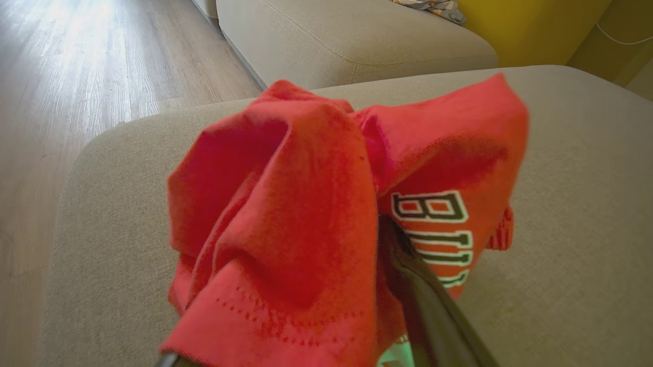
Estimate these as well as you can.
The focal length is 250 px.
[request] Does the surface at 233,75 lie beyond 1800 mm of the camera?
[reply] No
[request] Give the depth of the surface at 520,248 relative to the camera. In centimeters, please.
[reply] It's about 18.7 cm away.
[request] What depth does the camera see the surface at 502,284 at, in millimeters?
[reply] Around 166 mm.
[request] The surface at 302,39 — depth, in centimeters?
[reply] It's roughly 59.0 cm from the lens.
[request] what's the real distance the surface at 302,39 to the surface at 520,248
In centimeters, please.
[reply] My estimate is 59.1 cm.
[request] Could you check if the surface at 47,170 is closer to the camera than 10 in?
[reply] No
